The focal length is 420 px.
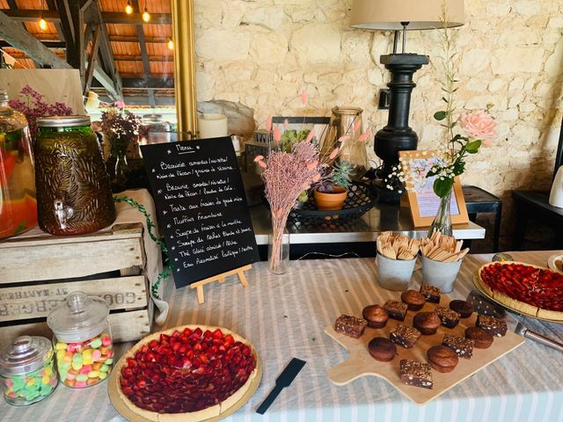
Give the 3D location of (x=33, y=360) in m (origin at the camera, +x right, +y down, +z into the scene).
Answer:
(-0.47, 0.28, 0.79)

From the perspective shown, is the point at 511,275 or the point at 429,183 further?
the point at 429,183

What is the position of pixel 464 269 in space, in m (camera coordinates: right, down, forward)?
(0.59, 0.19, 1.37)

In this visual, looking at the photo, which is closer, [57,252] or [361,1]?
[57,252]

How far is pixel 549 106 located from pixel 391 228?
1306 mm

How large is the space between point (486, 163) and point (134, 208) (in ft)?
6.17

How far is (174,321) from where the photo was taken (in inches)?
42.3

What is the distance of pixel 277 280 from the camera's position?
1.28 m

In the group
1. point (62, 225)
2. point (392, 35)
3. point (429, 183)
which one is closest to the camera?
point (62, 225)

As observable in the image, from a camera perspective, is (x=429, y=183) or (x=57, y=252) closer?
(x=57, y=252)

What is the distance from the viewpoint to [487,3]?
196 centimetres

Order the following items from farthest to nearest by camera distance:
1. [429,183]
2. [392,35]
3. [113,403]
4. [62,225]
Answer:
[392,35] > [429,183] > [62,225] > [113,403]

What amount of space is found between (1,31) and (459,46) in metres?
1.90

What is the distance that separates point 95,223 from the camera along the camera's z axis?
3.07 feet

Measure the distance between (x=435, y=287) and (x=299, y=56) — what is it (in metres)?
1.26

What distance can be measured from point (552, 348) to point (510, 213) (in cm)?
153

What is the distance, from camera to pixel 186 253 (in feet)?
3.68

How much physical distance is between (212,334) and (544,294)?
2.84 feet

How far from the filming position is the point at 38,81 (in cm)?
124

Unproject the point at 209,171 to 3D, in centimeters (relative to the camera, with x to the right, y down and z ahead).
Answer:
(-20, -11, 118)

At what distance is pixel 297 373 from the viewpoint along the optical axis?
2.90 ft

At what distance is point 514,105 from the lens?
6.98 ft

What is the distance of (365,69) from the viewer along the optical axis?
6.60 ft
